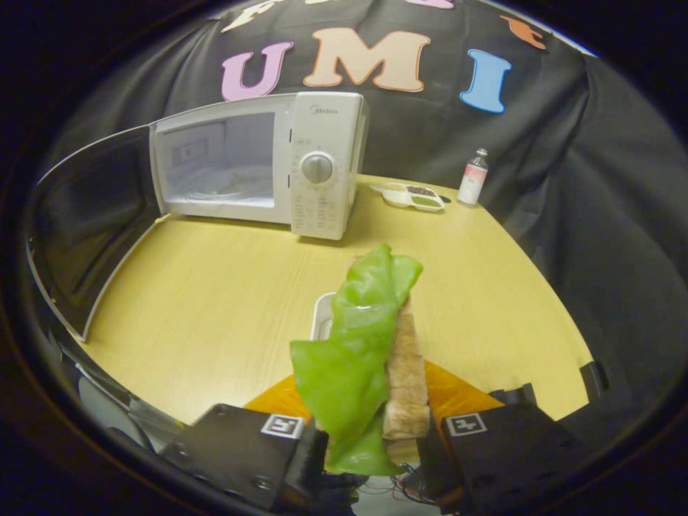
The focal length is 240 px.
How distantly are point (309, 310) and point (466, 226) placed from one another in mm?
427

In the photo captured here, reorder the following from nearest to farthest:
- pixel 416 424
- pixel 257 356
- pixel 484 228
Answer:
1. pixel 416 424
2. pixel 257 356
3. pixel 484 228

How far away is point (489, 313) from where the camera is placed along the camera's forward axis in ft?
0.891

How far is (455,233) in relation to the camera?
0.454 metres

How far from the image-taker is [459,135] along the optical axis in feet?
1.861

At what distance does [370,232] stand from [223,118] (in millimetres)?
368

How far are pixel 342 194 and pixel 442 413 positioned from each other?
31.9cm

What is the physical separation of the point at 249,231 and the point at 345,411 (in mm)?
392

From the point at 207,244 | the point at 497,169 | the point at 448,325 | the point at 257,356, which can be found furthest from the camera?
the point at 497,169

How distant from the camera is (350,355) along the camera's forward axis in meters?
0.092

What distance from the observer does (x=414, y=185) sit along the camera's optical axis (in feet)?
2.223

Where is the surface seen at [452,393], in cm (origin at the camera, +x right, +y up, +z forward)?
(5.1, -7.6, 8.4)

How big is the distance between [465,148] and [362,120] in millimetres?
517

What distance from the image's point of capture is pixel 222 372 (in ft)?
0.610

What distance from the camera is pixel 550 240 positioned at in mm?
619

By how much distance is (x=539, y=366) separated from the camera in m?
0.186

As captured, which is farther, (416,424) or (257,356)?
(257,356)

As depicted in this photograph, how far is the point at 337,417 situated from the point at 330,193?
311 millimetres

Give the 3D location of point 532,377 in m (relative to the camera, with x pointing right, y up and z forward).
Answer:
(0.236, -0.176, 0.174)

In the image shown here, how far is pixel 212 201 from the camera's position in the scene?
38.6cm

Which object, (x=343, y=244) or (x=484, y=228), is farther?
(x=484, y=228)

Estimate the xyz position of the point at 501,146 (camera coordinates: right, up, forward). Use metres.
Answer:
(0.519, 0.442, 0.548)

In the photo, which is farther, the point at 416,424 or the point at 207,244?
the point at 207,244
